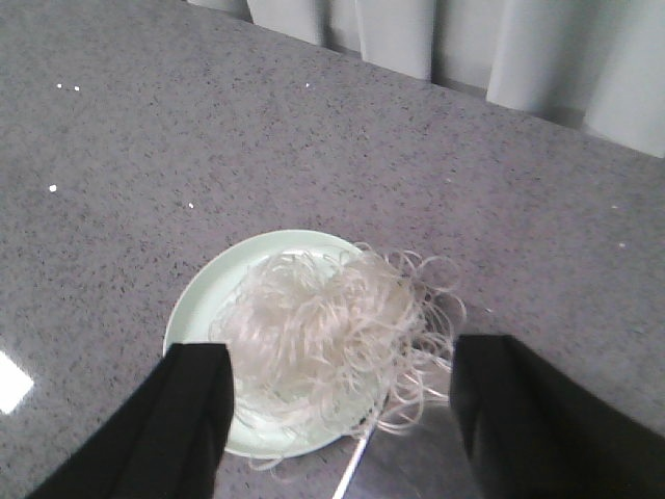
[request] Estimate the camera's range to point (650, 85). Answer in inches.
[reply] 16.3 inches
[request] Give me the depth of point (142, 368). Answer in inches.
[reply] 16.2 inches
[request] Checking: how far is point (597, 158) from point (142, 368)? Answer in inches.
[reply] 16.7 inches
